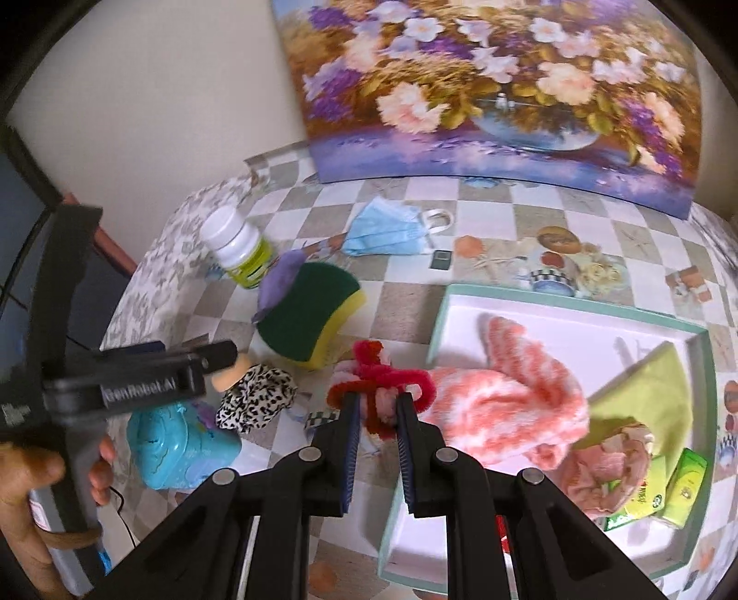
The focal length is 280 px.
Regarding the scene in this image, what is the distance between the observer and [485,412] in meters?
0.161

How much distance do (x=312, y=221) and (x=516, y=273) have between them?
0.261 meters

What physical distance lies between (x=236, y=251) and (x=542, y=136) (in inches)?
14.86

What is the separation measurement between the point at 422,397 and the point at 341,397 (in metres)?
0.037

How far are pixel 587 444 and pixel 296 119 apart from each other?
60.5 centimetres

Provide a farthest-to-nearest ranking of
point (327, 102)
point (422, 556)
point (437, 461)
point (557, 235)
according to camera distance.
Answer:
point (327, 102) → point (557, 235) → point (422, 556) → point (437, 461)

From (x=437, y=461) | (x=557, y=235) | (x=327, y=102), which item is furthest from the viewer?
(x=327, y=102)

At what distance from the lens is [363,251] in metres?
0.291

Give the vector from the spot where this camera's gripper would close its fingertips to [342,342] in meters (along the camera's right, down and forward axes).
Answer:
(-0.030, -0.021, 0.131)

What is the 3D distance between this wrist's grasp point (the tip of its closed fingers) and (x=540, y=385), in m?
0.114

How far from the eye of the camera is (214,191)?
0.525m

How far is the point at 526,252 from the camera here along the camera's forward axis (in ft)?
0.817

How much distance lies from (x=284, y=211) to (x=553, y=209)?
1.208 feet

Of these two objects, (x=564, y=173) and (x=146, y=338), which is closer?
(x=564, y=173)

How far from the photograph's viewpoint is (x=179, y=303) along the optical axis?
1.198 ft

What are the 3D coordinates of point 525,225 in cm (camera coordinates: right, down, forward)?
(16.6, -10.9, 26.4)

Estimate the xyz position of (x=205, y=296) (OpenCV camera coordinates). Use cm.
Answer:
(-23.8, -4.0, 35.0)

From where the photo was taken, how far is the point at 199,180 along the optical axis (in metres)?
0.559

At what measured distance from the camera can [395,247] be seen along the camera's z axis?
26.9 cm

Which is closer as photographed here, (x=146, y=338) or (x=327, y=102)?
(x=327, y=102)

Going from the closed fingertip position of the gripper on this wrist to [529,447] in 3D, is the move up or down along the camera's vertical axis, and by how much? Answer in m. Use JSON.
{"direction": "down", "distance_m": 0.038}

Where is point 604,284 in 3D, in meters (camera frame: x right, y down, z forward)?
(0.228, -0.041, 0.210)

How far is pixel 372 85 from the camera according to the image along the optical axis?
0.259 meters

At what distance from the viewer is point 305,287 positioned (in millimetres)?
264

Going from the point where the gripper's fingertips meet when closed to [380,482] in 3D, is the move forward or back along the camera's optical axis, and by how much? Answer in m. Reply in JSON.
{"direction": "forward", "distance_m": 0.066}

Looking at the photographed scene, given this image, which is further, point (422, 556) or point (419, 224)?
point (419, 224)

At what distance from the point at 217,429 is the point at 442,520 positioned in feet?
0.663
